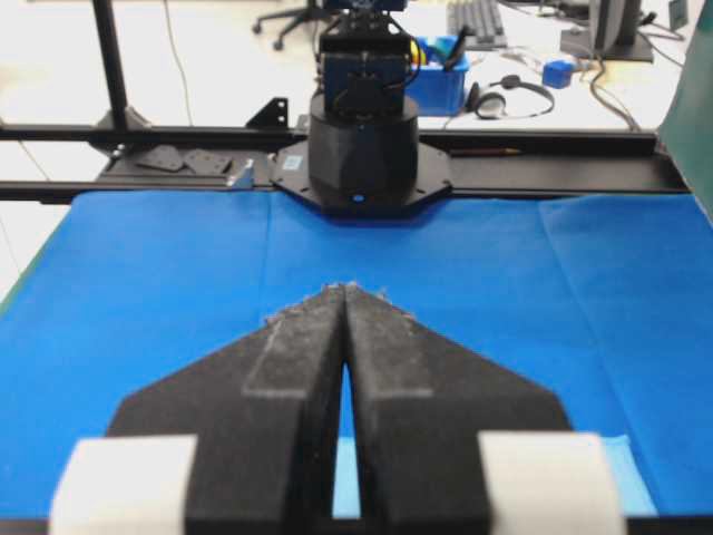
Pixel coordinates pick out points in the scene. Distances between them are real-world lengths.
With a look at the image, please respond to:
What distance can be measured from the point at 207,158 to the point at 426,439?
830 millimetres

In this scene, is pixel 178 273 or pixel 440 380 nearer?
pixel 440 380

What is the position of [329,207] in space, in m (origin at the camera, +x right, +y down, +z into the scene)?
(-0.023, -0.071, 0.730)

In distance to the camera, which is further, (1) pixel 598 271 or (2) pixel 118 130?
(2) pixel 118 130

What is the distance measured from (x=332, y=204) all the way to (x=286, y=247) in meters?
0.07

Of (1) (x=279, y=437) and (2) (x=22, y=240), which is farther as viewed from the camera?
(2) (x=22, y=240)

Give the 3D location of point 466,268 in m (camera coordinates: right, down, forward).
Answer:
(0.106, -0.009, 0.675)

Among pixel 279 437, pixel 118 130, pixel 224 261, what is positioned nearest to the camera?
pixel 279 437

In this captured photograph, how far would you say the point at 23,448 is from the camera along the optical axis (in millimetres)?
484

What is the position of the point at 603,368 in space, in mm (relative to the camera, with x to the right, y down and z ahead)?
(194, 70, 559)

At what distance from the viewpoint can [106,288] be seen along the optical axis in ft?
2.10

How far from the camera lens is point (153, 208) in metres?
0.76

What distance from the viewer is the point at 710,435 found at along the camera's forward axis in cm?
51.3

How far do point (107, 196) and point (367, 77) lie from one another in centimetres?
32.0

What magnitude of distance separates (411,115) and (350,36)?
11.1 cm

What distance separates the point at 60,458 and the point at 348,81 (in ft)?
1.31

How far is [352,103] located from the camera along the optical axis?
68.1cm

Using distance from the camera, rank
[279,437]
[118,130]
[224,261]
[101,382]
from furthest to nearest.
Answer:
[118,130], [224,261], [101,382], [279,437]

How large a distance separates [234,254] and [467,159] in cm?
33.6

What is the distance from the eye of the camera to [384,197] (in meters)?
0.74

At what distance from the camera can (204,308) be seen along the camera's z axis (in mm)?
616

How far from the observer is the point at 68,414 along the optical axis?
1.689 ft

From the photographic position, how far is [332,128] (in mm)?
700
